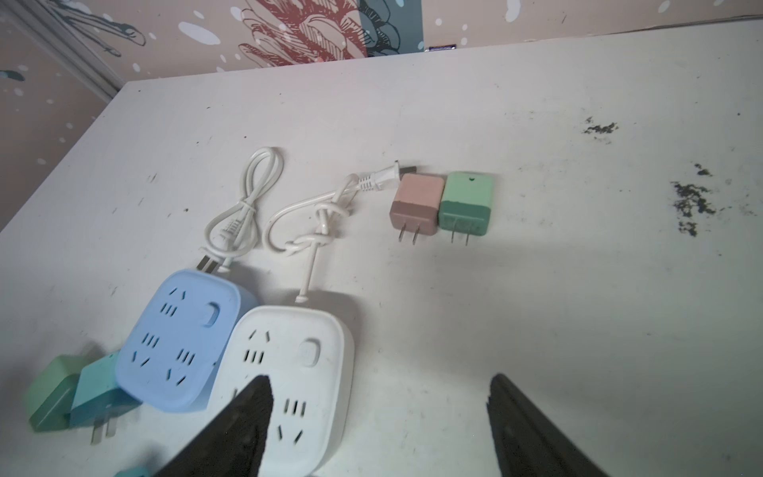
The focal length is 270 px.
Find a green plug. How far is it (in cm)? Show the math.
Location: (467, 194)
Endpoints: (461, 232), (470, 173)
Span in the image = √((470 − 461)² + (232 − 173)²) = 60 px
Actual span ≈ 5.0 cm
Distance = focal length × actual span / span in the image = 270 × 5.0 / 60 = 22.5 cm
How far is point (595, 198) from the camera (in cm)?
22.9
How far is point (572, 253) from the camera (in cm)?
21.4
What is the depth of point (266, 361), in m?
0.20
